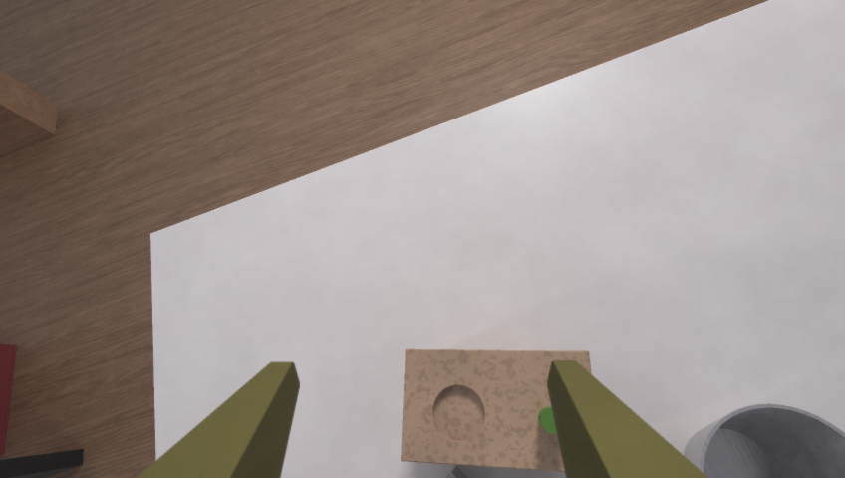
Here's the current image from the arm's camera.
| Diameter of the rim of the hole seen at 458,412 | 1 in |
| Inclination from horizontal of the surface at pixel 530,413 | 0 deg |
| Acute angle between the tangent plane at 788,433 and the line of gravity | 14 deg |
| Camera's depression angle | 67 deg |
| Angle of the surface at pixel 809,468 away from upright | 14 deg |
